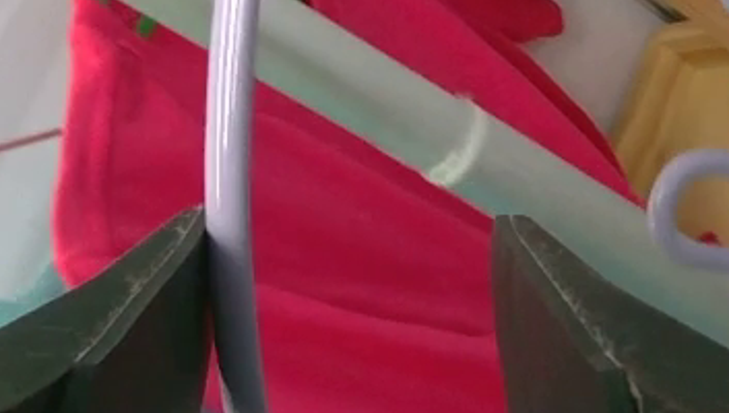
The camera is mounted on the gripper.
between point (703, 383) and point (376, 226) which is further from camera
[A] point (376, 226)
[B] point (703, 383)
=> A
Measure how much further back point (620, 15) is relative to point (546, 188).
[A] 15.0cm
[B] 27.4cm
[C] 50.1cm
=> C
How far does point (15, 281) lie from the point of view of this shot?
[A] 56.9cm
[B] 90.9cm
[C] 35.6cm
[D] 145.3cm
=> A
Which sits in front relative to the camera, point (52, 73) or point (628, 209)?
[A] point (52, 73)
[B] point (628, 209)
=> B
Give the 3D distance separating point (546, 188) and point (620, 15).
[A] 30.5cm
[B] 55.0cm
=> B
distance point (15, 281) and point (52, 73)
[A] 6.5cm
[B] 13.4cm
[C] 3.2cm
[D] 27.6cm
=> B
